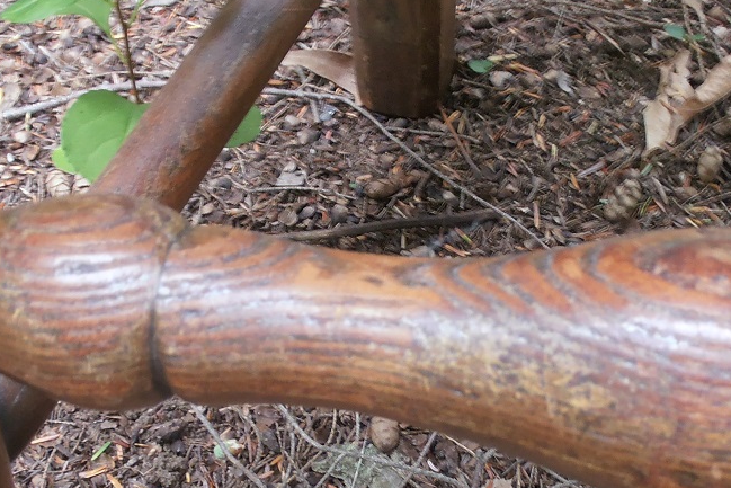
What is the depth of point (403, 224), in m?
0.599
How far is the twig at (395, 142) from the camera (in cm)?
63.8
